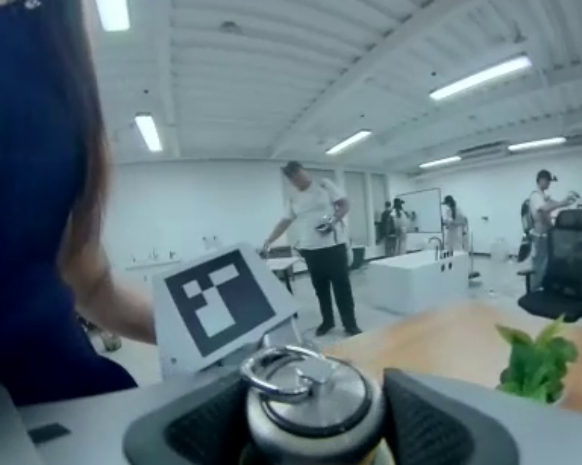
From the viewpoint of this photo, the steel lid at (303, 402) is 6.5 centimeters away.
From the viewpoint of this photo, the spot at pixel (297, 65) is 222.7 centimeters away.
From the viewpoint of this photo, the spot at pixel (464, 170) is 446.9 centimeters away.
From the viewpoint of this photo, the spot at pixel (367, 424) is 5.8 centimeters away.
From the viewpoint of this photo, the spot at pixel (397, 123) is 367.9 centimeters away.
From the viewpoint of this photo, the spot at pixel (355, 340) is 61.3 centimeters away.
